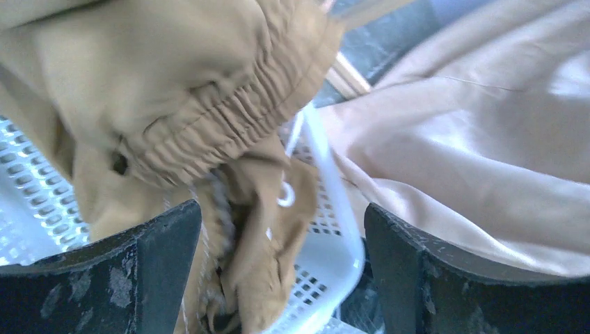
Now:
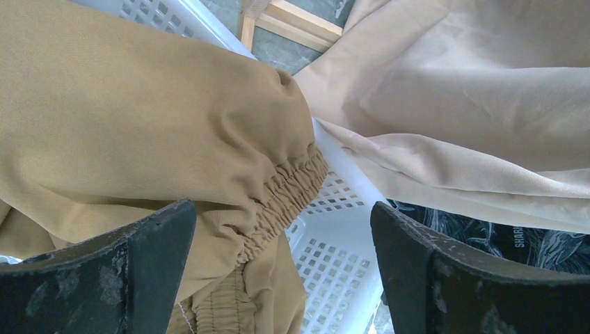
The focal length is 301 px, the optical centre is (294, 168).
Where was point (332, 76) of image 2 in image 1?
[348, 121]
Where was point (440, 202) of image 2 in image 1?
hidden
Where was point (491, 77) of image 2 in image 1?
[477, 161]
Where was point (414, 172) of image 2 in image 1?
[397, 211]
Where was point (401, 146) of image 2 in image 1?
[393, 190]
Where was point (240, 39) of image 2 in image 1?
hidden
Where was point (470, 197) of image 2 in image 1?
hidden
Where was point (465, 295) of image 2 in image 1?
on the gripper
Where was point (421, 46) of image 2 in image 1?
[430, 123]
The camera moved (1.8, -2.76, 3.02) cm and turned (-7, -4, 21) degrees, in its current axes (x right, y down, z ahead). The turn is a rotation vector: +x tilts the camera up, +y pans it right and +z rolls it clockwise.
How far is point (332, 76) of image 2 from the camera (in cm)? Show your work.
In image 1: (348, 121)
Lens distortion: small
With the camera's turn undone = (348, 121) rotated by (7, 4, -21) degrees = (343, 61)
Shift in y = 61 − 76 = -15 px
Pixels from centre = 61 − 168 = -107 px
Depth = (focal length × move down − pixels from centre × move ahead) ÷ shift = (301 × (-2.76) − (-107) × 3.02) ÷ (-15) = (-830.76 − (-323.14)) ÷ (-15) = -507.62 ÷ (-15) = 33.8 cm
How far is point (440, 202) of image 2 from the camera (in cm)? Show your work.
In image 1: hidden, so can't triangulate
Depth ≈ 21.3 cm
